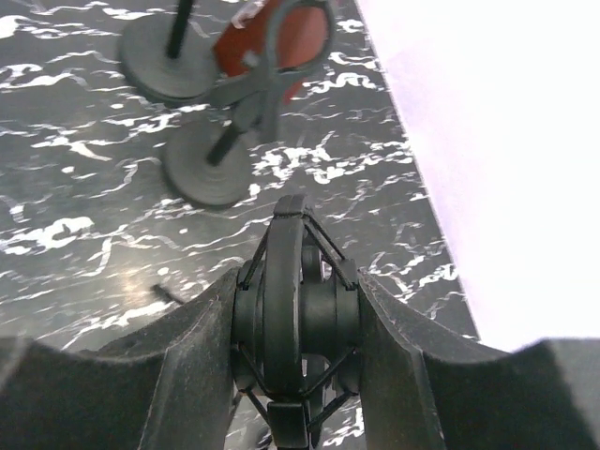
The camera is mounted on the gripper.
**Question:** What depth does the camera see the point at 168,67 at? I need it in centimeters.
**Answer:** 42.7

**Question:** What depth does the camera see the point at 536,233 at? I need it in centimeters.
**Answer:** 50.7

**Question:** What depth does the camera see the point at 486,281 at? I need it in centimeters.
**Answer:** 57.9

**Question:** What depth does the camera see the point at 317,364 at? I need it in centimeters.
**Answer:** 12.5

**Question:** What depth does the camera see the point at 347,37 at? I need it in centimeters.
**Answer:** 62.4

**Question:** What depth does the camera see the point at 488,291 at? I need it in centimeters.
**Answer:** 57.9

